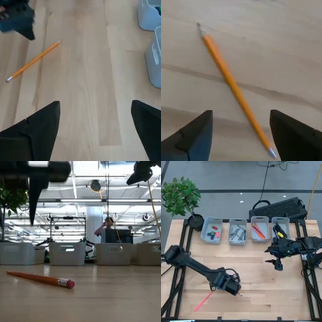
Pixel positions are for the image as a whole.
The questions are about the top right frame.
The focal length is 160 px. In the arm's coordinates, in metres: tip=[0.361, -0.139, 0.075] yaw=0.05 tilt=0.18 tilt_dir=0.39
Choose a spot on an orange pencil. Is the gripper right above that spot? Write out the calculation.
Orange pencil: at (231, 84)
Where the gripper would land: (225, 87)
Gap right in the image ≈ 0.007 m
Gap up in the image ≈ 0.003 m
Image right, in the arm's axes = (cos(yaw), sin(yaw)) = (cos(0.05), sin(0.05)) = (0.999, 0.050)
Image up, in the arm's axes = (-sin(yaw), cos(yaw)) = (-0.050, 0.999)
Move = gap right × image right + gap up × image up = 0.007 × (0.999, 0.050) + 0.003 × (-0.050, 0.999) = (0.007, 0.003) m
New position = tip + move = (0.361, -0.139) + (0.007, 0.003) = (0.368, -0.136) m
Distance to move = √(0.007² + 0.003²) = 0.008 m
Lined up (within 0.02 m)? 0.008 < 0.02, so yes
